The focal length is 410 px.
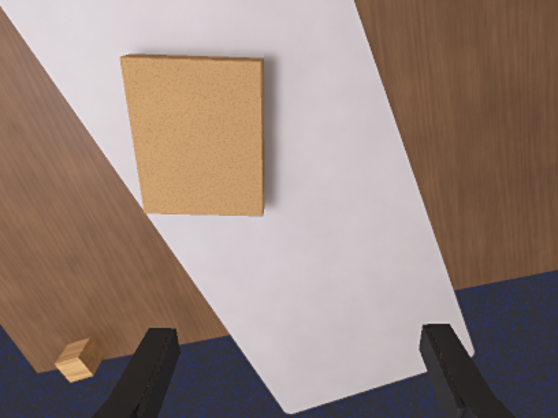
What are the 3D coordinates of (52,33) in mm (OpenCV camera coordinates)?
(-172, -133, 326)

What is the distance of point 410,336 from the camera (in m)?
0.446

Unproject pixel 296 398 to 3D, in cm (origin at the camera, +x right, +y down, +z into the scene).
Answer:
(2.2, 23.2, 49.3)

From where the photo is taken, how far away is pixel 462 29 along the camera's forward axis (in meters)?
0.312

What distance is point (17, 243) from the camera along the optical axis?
41.1 cm

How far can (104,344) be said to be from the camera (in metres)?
0.465

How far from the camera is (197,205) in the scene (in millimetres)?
358

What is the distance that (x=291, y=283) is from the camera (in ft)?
1.376

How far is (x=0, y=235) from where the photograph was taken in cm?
40.7

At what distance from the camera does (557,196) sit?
368 mm
